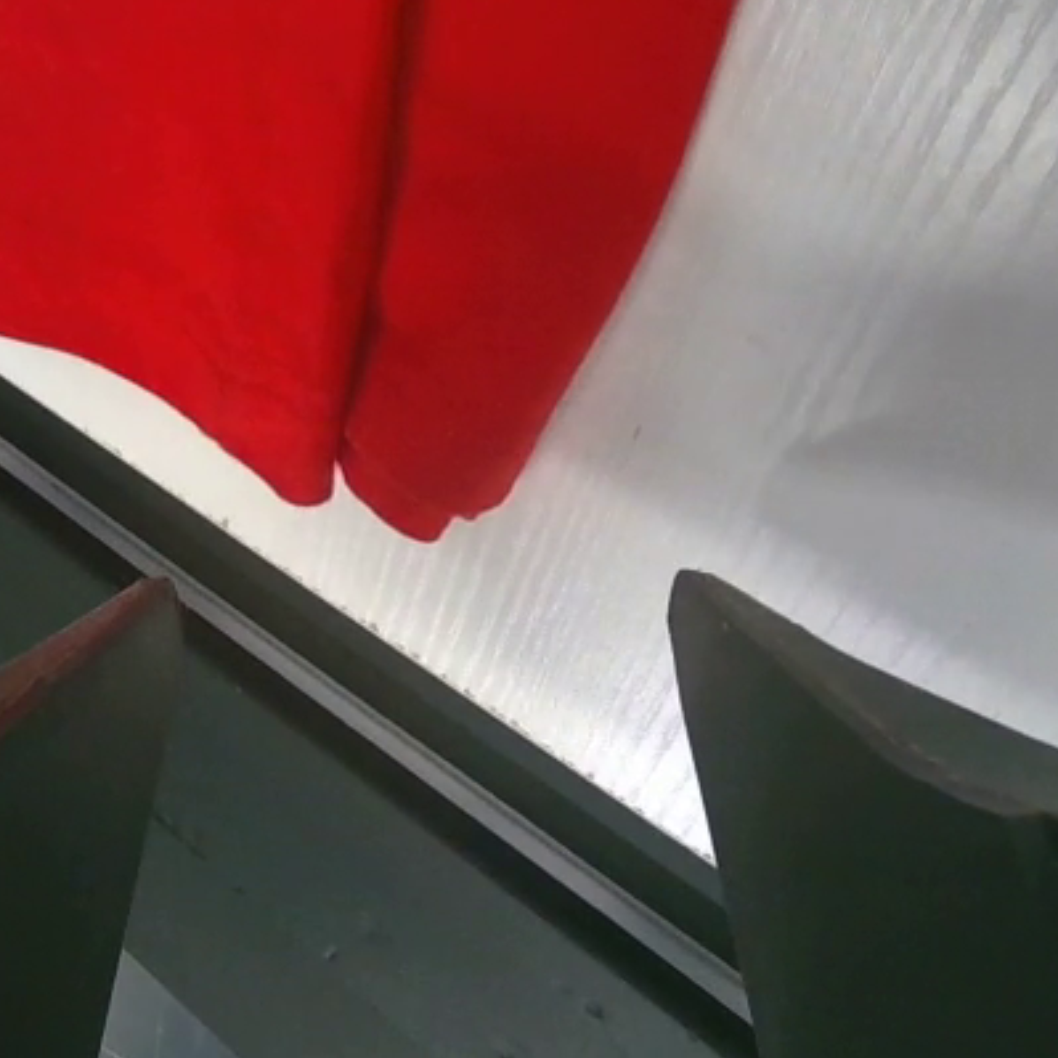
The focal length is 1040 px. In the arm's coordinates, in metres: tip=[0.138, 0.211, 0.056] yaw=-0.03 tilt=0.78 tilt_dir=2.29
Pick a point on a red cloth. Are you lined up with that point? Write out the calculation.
Red cloth: at (303, 120)
Spot straight below the gripper: (566, 507)
Error right in the image ~ -0.046 m
Error up in the image ~ 0.066 m
Image right, in the arm's axes = (cos(yaw), sin(yaw)) = (cos(-0.03), sin(-0.03)) = (1.000, -0.030)
Image up, in the arm's axes = (-sin(yaw), cos(yaw)) = (0.030, 1.000)
Move = error right * image right + error up * image up = -0.046 * (1.000, -0.030) + 0.066 * (0.030, 1.000) = (-0.044, 0.067) m
New position = tip + move = (0.138, 0.211) + (-0.044, 0.067) = (0.094, 0.278) m
Distance to move = sqrt((-0.044)**2 + 0.067**2) = 0.080 m
Lined up (within 0.02 m)? 0.080 >= 0.02, so no
